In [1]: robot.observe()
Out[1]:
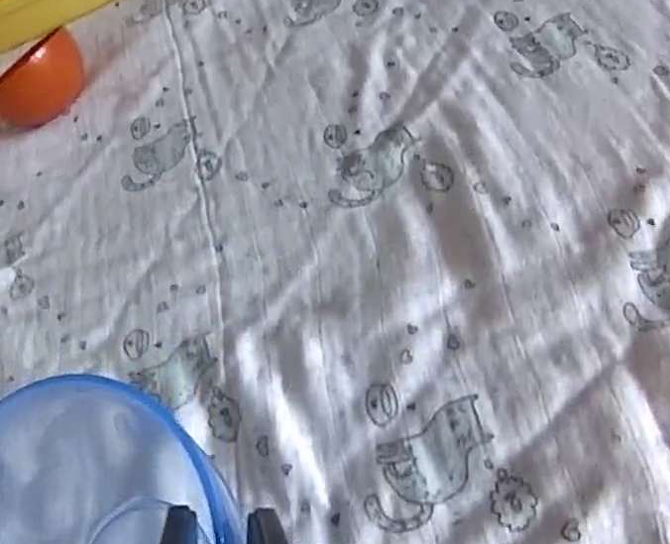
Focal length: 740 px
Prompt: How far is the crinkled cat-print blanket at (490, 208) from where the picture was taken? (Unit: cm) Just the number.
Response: 27

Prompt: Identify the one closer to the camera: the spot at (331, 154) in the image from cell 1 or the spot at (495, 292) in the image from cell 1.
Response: spot at (495, 292) in the image from cell 1

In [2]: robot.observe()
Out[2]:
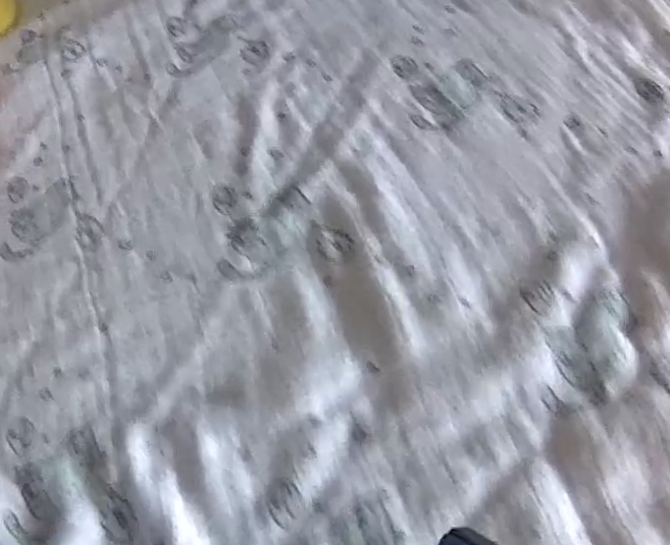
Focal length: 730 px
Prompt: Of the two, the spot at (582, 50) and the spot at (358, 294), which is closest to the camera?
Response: spot at (358, 294)

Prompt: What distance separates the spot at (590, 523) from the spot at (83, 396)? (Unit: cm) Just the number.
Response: 18

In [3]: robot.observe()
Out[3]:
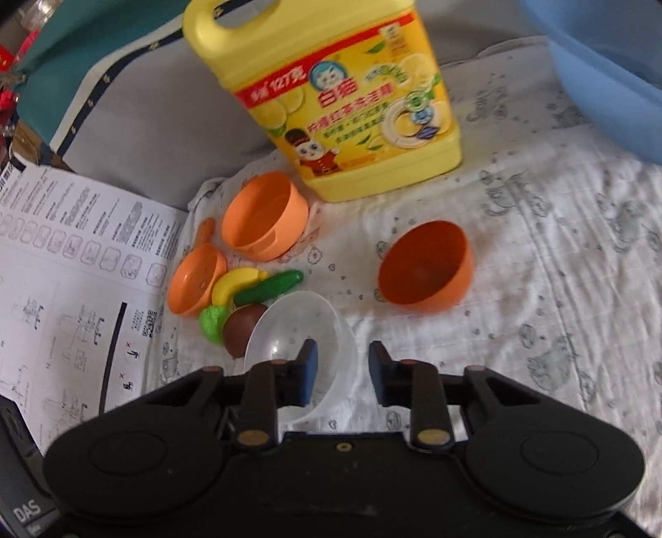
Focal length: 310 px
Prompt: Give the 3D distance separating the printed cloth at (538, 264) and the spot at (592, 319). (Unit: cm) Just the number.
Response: 6

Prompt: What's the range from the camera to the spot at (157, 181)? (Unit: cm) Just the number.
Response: 47

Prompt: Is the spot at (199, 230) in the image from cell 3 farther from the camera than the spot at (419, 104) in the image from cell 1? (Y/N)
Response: Y

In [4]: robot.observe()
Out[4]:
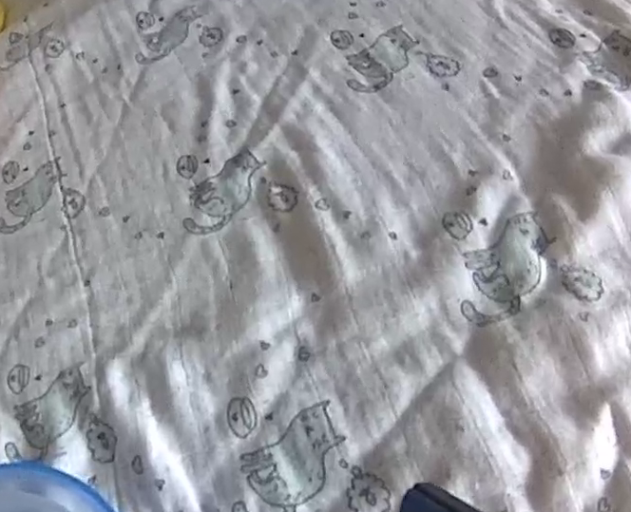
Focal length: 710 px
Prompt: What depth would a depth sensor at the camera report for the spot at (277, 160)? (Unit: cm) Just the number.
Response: 31

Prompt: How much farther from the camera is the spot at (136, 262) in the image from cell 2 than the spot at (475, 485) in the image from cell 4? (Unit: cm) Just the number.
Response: 7

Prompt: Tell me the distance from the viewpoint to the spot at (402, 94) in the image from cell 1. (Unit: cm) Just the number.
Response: 33

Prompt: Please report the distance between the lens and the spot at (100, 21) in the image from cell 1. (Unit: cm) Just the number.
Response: 43

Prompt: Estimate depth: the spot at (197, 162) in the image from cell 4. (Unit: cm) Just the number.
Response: 33

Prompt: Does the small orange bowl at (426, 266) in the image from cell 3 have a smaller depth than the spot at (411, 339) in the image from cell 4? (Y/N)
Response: Y

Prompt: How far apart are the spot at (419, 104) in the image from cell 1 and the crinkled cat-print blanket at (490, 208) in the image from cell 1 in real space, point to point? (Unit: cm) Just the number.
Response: 7

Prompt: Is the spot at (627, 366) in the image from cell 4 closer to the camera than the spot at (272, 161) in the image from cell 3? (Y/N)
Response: Y

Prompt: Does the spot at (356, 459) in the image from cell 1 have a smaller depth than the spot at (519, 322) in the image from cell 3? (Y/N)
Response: N

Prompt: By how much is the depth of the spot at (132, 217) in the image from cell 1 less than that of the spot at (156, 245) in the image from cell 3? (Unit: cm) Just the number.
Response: 14

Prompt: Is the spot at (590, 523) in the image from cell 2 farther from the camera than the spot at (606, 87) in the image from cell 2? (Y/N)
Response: N

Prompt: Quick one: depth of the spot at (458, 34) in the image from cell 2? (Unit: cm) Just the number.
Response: 33

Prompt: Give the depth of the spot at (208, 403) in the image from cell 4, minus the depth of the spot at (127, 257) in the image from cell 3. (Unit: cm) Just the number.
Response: -17

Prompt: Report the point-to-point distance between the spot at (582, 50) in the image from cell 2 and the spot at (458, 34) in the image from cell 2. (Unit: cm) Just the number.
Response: 6

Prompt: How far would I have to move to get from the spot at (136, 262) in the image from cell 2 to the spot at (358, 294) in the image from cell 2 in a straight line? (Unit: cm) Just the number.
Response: 9

